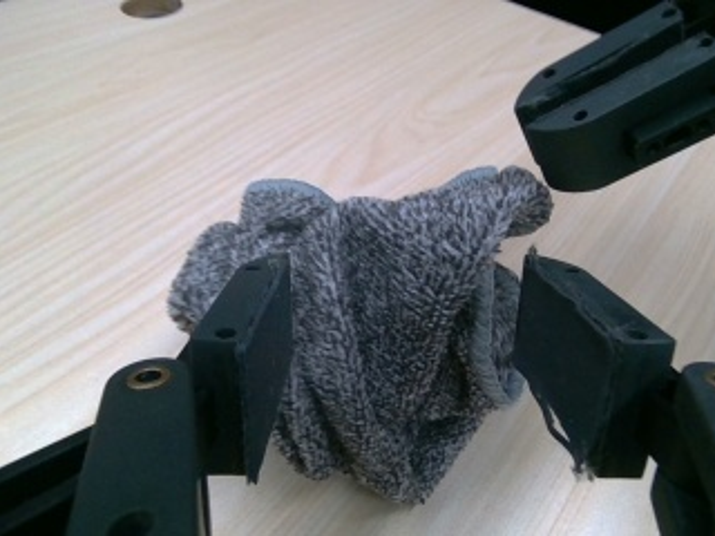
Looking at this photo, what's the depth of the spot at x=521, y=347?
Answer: 10.5 centimetres.
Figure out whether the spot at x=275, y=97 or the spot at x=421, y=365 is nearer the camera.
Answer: The spot at x=421, y=365.
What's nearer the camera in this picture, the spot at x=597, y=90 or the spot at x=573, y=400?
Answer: The spot at x=573, y=400.
